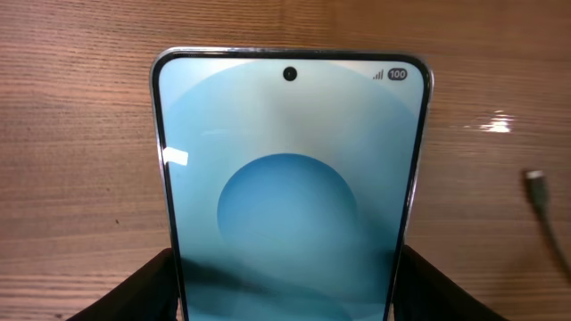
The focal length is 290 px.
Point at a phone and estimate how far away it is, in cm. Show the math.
Location: (290, 125)
Edges: (163, 184), (414, 184)
Span in the image = 414 - 163 = 251 px
Physical span: about 7.5 cm
Distance from the camera = focal length * physical span / span in the image = 290 * 7.5 / 251 = 8.7 cm
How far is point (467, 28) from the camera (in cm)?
21.9
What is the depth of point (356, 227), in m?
0.09
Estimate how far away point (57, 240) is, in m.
0.20
